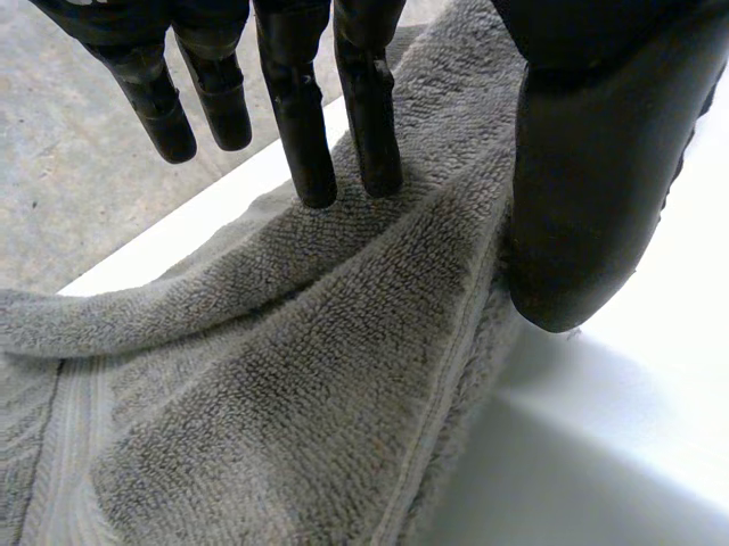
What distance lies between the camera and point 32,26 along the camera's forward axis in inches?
20.20

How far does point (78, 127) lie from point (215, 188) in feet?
0.580

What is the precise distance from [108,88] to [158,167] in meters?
0.111

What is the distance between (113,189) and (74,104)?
4.29 inches

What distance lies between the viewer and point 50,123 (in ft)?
1.765

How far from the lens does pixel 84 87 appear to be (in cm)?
54.9

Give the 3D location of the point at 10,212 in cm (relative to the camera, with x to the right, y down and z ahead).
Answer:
(-42.7, -7.8, 53.3)

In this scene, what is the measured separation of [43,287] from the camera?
565 millimetres

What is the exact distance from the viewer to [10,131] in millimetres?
520

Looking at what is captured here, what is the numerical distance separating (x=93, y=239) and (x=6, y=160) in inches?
4.97

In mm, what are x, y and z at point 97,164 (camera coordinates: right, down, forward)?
(-346, -145, 572)

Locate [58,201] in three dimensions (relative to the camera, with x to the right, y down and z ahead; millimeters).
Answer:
(-386, -94, 557)

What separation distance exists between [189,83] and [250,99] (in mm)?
86

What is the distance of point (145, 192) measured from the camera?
0.608 meters

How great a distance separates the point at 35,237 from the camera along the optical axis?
0.552 m

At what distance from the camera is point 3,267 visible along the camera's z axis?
21.27 inches

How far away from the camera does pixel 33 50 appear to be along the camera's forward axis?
517mm
